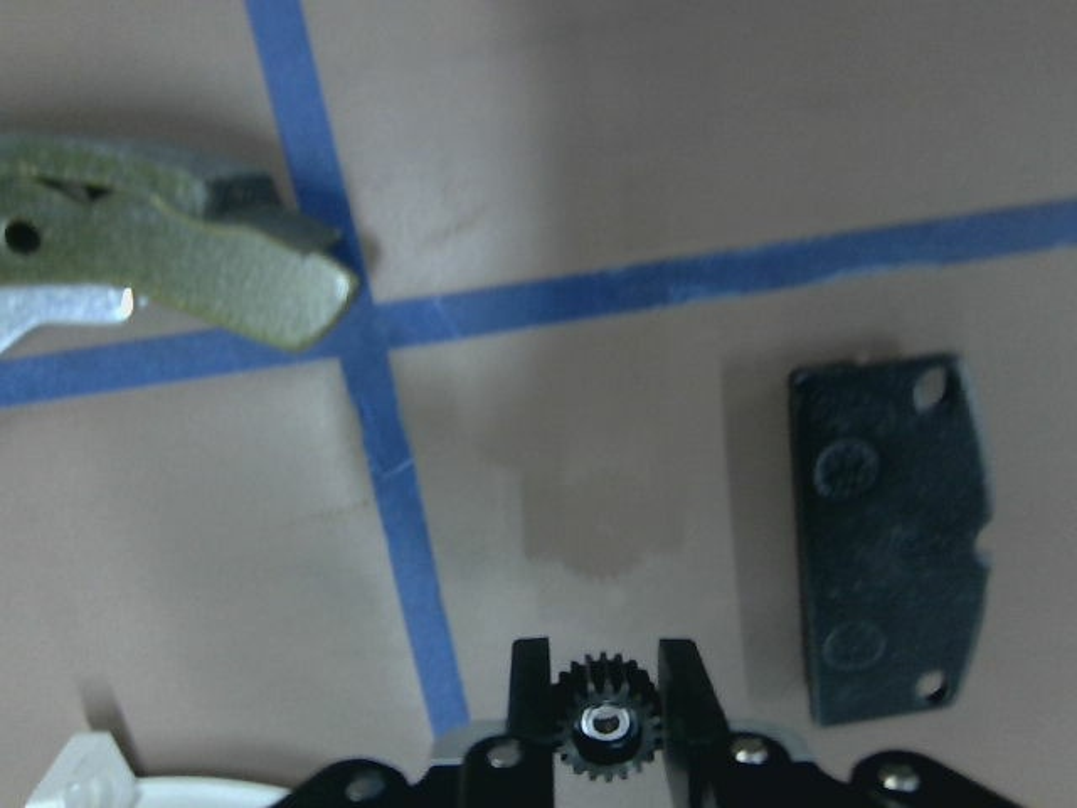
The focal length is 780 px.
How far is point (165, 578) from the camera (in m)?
0.18
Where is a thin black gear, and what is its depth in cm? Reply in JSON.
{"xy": [615, 682], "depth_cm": 13.8}
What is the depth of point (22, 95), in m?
0.15
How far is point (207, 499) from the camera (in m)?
0.17
